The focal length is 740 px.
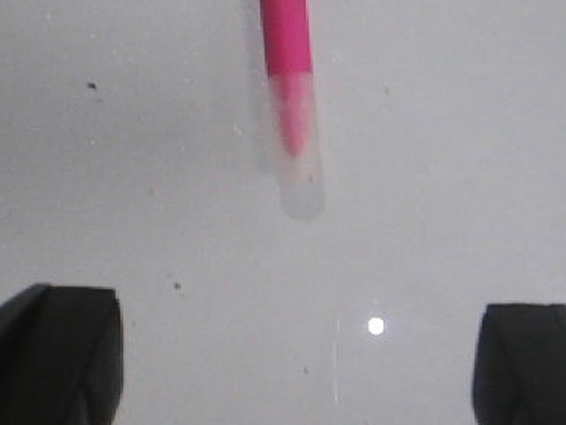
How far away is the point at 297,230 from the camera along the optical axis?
254 mm

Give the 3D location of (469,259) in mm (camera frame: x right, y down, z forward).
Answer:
(63, 16, 253)

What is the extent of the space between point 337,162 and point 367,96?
0.081 ft

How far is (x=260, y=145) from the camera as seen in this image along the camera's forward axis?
0.253 metres

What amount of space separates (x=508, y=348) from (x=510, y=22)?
0.587 ft

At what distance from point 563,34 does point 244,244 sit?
130 millimetres

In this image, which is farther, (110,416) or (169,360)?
(169,360)

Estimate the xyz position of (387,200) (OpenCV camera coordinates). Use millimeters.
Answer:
(35, -4, 253)

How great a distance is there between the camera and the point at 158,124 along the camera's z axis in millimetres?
253

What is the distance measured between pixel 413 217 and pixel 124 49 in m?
0.113

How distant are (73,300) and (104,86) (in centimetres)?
15.7

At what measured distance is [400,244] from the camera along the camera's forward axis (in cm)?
25.3

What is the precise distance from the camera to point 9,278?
25.7 centimetres

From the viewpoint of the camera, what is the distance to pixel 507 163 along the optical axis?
0.251 meters

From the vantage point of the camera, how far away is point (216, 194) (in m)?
0.254

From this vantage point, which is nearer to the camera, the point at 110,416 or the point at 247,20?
the point at 110,416

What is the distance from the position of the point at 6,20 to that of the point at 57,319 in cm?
17.9

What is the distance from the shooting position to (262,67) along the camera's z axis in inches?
9.90

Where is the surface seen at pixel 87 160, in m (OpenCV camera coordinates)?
(-0.066, -0.018, 0.254)

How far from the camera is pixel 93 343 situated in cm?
10.0

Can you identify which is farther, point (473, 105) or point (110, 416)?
point (473, 105)
